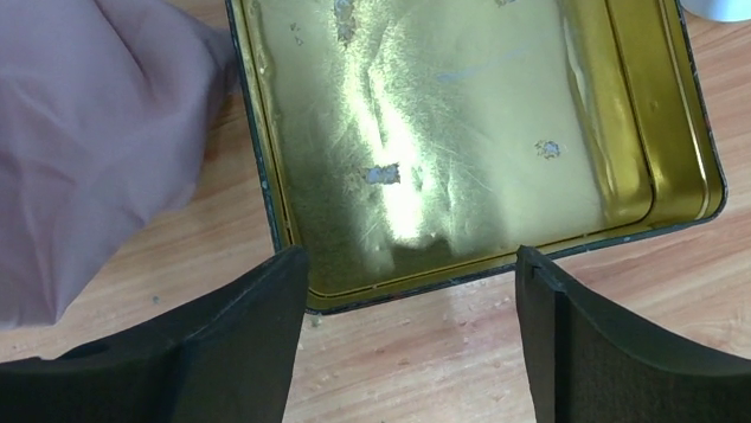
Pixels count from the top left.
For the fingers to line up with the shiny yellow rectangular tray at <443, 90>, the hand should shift 11mm to the right.
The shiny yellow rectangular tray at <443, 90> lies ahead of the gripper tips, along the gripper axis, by 106mm.
